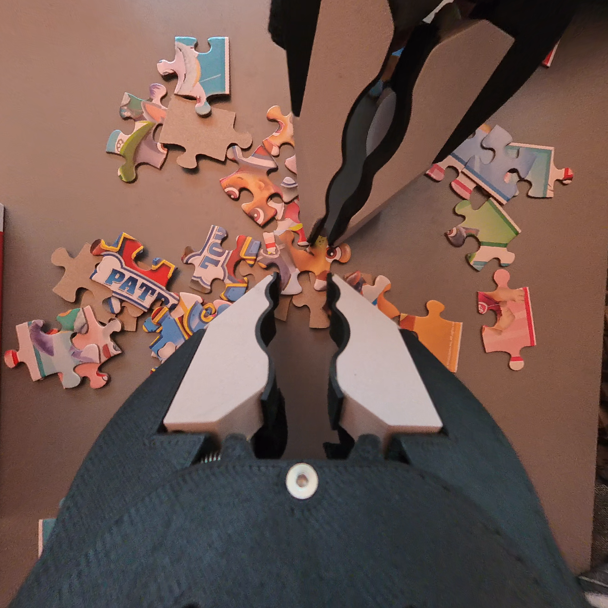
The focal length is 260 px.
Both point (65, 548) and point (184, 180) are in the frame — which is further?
point (184, 180)

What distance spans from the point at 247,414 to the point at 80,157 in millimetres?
186

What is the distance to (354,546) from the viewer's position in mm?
41

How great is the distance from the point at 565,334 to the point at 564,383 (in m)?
0.031

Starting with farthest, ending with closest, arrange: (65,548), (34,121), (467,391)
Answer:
(34,121) → (467,391) → (65,548)

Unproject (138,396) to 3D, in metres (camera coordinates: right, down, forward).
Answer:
(-0.045, 0.025, 0.069)

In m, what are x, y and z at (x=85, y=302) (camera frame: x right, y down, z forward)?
(-0.128, -0.001, 0.150)

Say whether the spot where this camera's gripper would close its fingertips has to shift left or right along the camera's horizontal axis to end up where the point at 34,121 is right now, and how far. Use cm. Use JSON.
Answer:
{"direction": "left", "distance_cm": 16.0}

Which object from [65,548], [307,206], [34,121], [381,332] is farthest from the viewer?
[34,121]

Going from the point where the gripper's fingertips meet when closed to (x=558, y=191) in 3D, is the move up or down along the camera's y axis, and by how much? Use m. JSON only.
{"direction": "up", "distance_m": 0.058}

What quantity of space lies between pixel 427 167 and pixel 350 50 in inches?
2.15

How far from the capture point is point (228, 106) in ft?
0.518

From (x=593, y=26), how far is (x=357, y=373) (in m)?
0.289

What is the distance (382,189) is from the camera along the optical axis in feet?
0.389

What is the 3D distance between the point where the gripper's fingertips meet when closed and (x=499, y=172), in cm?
14.3

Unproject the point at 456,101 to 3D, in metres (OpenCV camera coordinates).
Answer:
(0.056, -0.075, 0.094)

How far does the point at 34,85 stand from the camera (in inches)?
5.97

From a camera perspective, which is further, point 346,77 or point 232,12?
point 232,12

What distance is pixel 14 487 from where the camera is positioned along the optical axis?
145 mm

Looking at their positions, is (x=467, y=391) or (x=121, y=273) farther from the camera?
(x=121, y=273)

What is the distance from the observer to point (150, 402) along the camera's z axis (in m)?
0.068

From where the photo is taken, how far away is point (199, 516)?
4.5 centimetres

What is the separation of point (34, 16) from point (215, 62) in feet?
0.358

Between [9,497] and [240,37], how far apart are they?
0.997ft

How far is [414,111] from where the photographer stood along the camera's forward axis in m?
0.096

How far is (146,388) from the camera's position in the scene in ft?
0.236

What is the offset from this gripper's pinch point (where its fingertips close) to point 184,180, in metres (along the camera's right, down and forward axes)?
(-0.073, -0.059, 0.004)
